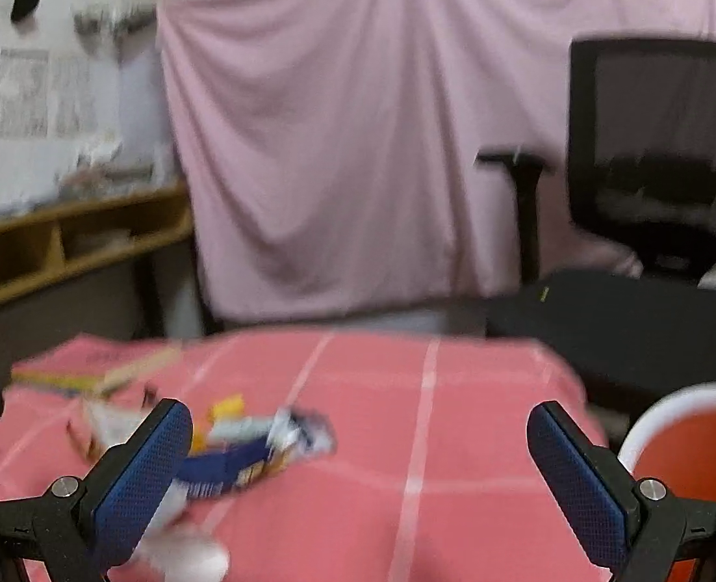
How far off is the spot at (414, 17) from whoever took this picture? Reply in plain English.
The spot at (414, 17) sits about 86.6 cm away.

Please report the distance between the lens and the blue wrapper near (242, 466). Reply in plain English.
The blue wrapper near (242, 466) sits about 20.1 cm away.

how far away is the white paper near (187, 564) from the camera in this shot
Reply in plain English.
Depth: 13.8 cm.

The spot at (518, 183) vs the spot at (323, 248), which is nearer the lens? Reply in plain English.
The spot at (518, 183) is the nearer one.

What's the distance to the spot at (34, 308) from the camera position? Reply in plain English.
Looks like 90.4 cm.

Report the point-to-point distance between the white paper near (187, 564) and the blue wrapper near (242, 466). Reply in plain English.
It comes to 6.9 cm.

